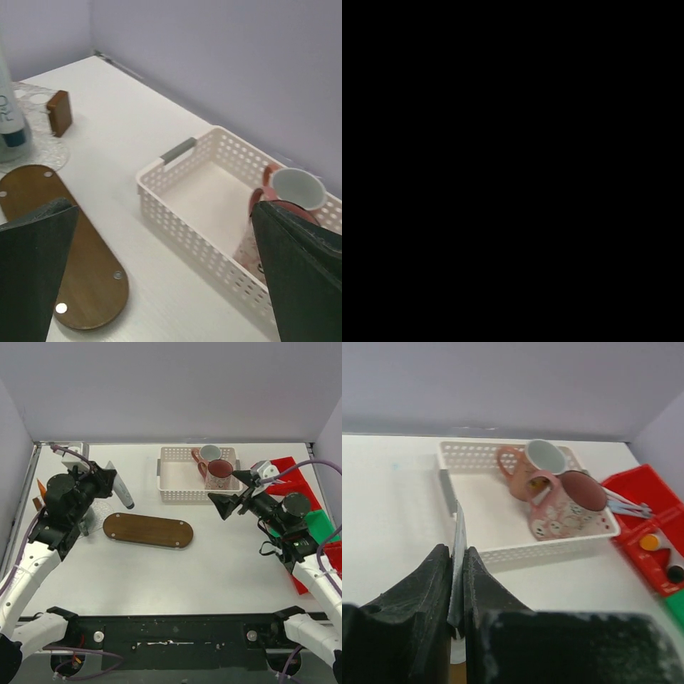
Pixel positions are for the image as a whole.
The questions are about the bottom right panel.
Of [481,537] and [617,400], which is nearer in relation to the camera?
[481,537]

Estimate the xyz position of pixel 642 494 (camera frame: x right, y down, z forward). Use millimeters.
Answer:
(292, -43, 757)

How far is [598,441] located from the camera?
2.827 feet

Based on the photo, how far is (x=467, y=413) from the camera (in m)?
0.626

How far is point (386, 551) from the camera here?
1.437 feet

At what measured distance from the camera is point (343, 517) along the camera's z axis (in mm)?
436

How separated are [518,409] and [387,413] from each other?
0.277 metres

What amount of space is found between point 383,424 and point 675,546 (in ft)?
2.212

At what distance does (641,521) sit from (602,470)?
0.546 feet

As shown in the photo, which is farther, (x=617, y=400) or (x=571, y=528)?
(x=617, y=400)

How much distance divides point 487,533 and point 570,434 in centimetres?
41.6

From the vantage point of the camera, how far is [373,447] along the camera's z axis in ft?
1.751

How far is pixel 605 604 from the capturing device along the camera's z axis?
565 mm

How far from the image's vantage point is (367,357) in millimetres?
453

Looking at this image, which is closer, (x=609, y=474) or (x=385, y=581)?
(x=385, y=581)

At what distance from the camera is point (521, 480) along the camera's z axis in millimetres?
559

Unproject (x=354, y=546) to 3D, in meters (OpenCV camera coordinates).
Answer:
(-0.230, 0.049, 0.420)
